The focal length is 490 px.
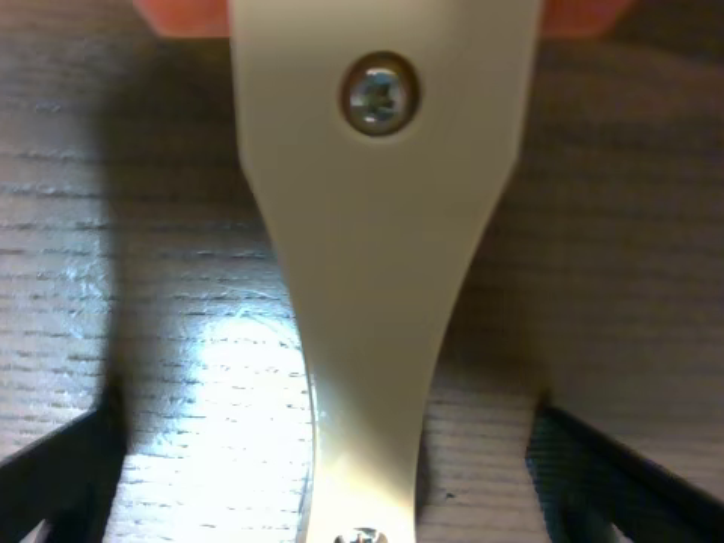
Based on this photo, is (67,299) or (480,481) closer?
(67,299)

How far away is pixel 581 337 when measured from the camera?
9.1cm

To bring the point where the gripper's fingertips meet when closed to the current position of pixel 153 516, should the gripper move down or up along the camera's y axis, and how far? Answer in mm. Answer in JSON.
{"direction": "down", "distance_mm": 20}

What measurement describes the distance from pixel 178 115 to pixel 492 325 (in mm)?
63

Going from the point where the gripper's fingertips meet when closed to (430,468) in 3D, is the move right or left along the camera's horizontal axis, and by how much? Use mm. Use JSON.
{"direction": "right", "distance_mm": 22}

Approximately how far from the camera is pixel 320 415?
0.248 feet

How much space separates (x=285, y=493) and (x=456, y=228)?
2.84 inches

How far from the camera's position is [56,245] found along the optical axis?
0.078 m

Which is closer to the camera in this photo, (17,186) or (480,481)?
(17,186)

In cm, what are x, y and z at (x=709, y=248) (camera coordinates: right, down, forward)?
(5.7, -0.4, 8.6)

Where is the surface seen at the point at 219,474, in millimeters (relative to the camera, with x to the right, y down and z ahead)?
(-30, 42, 100)

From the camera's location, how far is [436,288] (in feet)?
0.217

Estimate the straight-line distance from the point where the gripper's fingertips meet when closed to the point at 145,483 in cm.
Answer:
3.9

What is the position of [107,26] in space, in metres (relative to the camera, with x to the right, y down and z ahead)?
(-0.036, -0.035, 0.066)

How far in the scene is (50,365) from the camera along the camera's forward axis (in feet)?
0.287

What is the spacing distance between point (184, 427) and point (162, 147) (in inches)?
2.16

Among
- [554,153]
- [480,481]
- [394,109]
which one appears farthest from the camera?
[480,481]

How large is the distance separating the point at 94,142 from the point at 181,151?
0.045ft

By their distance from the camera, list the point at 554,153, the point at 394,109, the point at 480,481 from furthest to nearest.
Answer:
the point at 480,481, the point at 554,153, the point at 394,109

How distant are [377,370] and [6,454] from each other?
8.3 centimetres

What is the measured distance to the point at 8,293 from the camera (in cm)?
8.1

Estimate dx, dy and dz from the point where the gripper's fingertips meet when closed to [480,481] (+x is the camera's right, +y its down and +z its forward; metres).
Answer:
(0.033, 0.009, 0.009)

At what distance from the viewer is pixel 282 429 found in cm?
9.6

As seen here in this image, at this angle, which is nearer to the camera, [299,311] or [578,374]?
[299,311]

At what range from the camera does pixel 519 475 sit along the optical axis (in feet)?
0.341

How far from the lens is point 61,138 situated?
2.82 inches

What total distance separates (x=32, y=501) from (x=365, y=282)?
2.19 inches
